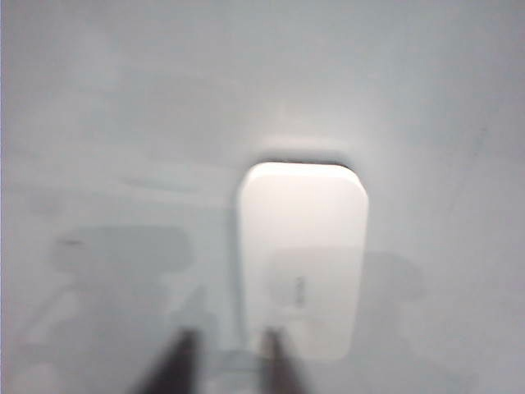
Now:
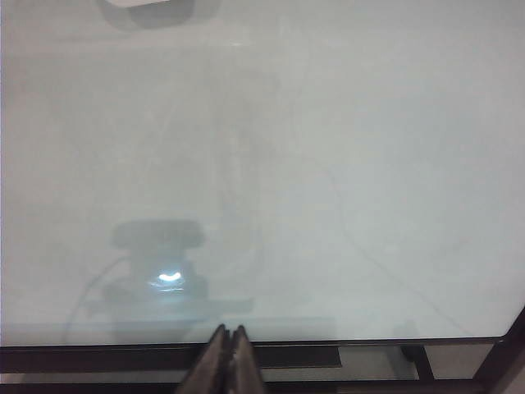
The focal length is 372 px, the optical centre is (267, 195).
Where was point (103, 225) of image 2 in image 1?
out of view
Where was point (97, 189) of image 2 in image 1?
out of view
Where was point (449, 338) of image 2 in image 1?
out of view
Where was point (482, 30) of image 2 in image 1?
out of view
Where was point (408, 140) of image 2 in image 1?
out of view
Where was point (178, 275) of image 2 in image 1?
out of view
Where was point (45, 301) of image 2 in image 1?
out of view
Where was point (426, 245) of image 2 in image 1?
out of view
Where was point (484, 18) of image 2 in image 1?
out of view
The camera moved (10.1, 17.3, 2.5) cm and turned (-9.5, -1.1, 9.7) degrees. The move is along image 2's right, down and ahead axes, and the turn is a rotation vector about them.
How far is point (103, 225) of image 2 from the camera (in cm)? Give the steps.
Same point in image 1: out of view, so can't triangulate
Depth by eye ~ 36.7 cm
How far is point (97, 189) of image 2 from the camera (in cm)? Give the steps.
Same point in image 1: out of view, so can't triangulate
Depth by eye ~ 33.9 cm
